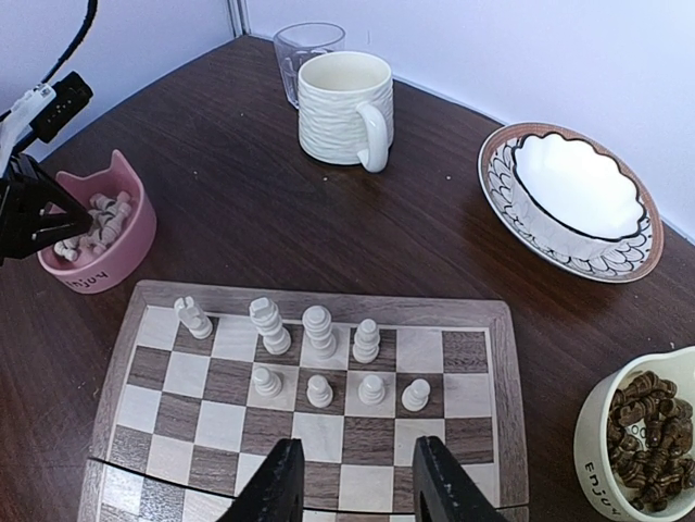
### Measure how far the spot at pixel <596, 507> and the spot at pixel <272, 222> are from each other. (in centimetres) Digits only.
35.2

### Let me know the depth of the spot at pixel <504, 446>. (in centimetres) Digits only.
19.4

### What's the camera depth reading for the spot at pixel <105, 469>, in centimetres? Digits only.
17.8

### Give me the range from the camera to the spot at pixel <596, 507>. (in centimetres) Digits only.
17.8

